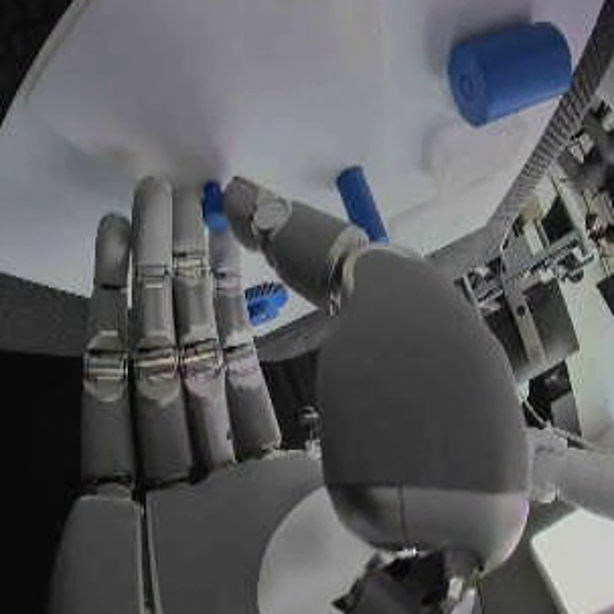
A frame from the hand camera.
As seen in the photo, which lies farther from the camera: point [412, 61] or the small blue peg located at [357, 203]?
the small blue peg located at [357, 203]
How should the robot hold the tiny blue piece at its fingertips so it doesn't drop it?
Pinch it gently but steadily between thumb and finger
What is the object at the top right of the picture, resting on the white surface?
It is a thick, solid-looking blue cylinder.
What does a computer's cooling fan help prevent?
Overheating
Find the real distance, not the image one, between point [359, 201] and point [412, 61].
59 mm
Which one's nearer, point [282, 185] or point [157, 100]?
point [157, 100]
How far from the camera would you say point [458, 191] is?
215 mm
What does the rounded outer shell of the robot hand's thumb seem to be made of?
Hard plastic, by the look
